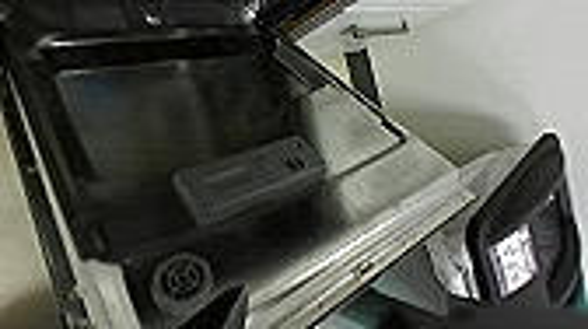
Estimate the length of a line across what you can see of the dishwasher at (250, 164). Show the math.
Physical size ≈ 64.8 cm
Endpoints: (19, 164), (449, 164)
Apparent size = 449 − 19 = 430 px
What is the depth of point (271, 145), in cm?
48.9
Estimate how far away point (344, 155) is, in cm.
53.0
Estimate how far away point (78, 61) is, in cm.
59.2
